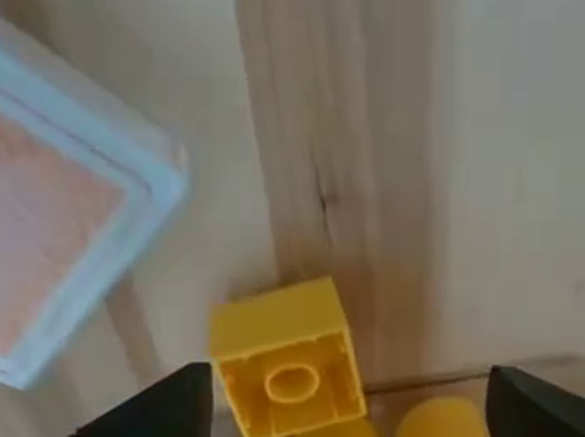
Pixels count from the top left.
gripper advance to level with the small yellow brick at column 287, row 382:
3 cm
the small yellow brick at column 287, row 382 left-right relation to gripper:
Left
